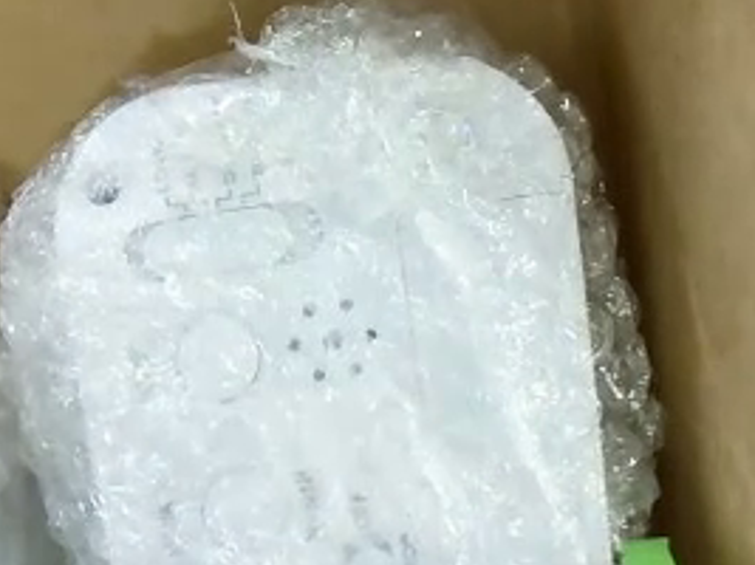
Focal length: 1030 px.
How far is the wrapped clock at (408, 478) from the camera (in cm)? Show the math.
True size ≈ 7.0 cm
Endpoints: (46, 490), (606, 472)
Size in the image = sqrt((606 - 46)^2 + (490 - 472)^2) = 560 px
Distance from the camera = focal length * true size / size in the image = 1030 * 7.0 / 560 = 12.9 cm
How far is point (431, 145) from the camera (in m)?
0.118
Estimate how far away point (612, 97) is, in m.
0.169
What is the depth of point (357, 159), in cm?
11.9
